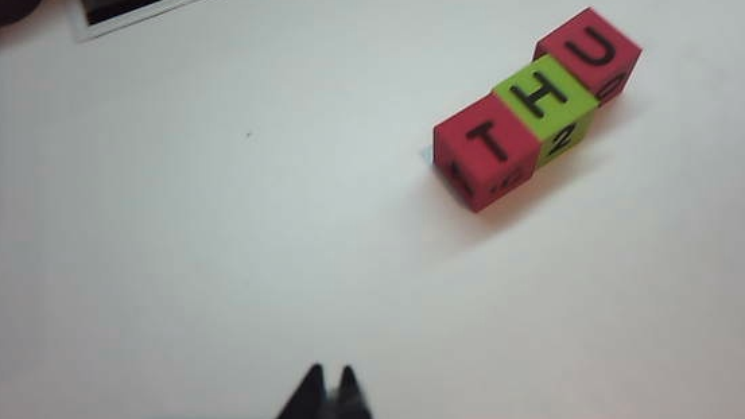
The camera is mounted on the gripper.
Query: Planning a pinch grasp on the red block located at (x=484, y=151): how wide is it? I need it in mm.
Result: 66 mm.
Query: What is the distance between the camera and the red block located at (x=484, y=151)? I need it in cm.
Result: 39.0 cm.
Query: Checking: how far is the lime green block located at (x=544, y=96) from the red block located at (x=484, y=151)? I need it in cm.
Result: 5.9 cm.
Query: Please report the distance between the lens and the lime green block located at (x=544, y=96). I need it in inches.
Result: 16.0 in.
